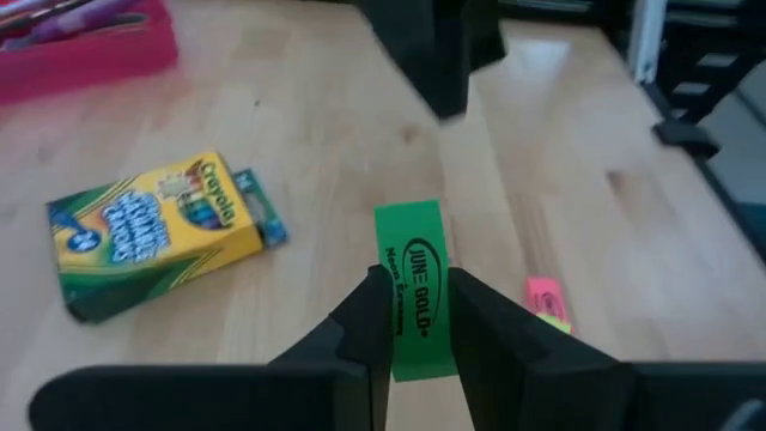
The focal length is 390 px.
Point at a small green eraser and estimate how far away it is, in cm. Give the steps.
Location: (415, 287)
Edge pixels: (407, 203), (428, 379)
Size in the image = sqrt((428 - 407)^2 + (379 - 203)^2) = 177 px
Actual size ≈ 4.7 cm
Depth = focal length * actual size / size in the image = 390 * 4.7 / 177 = 10.4 cm
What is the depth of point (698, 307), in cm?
25.4
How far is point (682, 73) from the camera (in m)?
0.524
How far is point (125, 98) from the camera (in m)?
0.318
